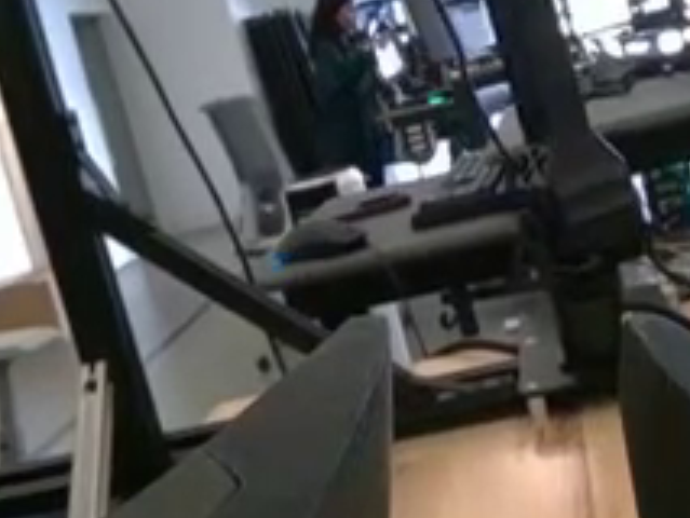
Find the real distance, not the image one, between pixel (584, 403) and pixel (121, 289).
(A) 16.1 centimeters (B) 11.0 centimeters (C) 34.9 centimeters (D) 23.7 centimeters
C
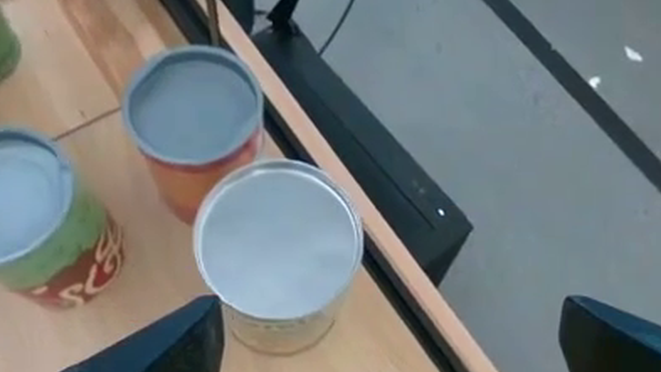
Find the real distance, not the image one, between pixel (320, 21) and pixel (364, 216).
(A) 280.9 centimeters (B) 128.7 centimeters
B
